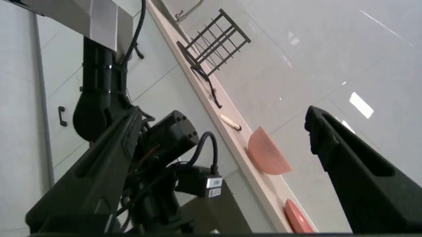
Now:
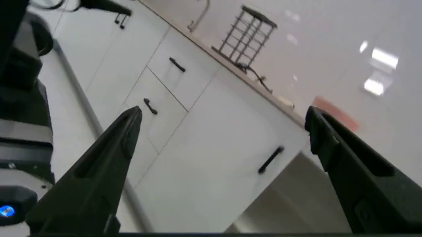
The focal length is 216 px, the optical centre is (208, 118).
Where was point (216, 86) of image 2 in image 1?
[165, 83]
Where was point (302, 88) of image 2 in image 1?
[266, 110]
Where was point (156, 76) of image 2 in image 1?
hidden
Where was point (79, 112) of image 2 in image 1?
[25, 68]
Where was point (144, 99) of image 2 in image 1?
hidden
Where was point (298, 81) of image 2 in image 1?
[263, 102]
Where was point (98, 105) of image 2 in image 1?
[50, 67]
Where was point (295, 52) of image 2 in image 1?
[269, 73]
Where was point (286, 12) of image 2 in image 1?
[273, 30]
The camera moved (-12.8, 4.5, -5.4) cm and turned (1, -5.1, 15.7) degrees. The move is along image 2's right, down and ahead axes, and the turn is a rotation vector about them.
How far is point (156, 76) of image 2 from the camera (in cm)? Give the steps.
In image 1: hidden, so can't triangulate
Estimated depth: about 99.5 cm
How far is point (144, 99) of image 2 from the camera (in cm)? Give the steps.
In image 1: hidden, so can't triangulate
Estimated depth: about 101.0 cm
